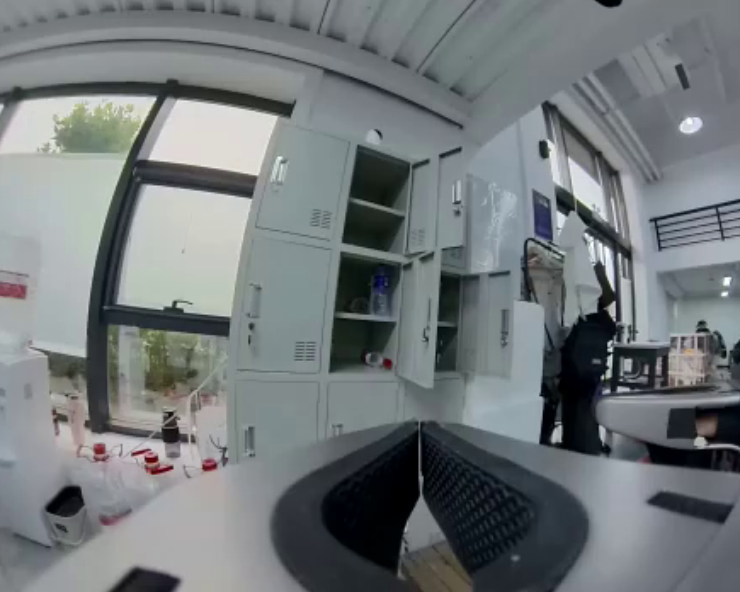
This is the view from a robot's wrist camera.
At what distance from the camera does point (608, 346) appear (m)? Close to 1.192 m.
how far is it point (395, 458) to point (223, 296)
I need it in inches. It comes to 63.5 in.
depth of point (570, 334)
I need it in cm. It's roughly 131.8 cm from the lens.
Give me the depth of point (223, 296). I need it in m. Around 1.448 m.
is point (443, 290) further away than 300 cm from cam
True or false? false
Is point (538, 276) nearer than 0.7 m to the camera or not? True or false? false
